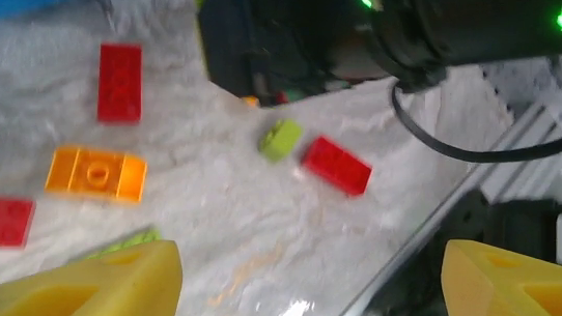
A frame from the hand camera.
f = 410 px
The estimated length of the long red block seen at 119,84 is 2.6 inches.
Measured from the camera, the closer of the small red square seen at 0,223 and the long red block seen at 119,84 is the small red square.
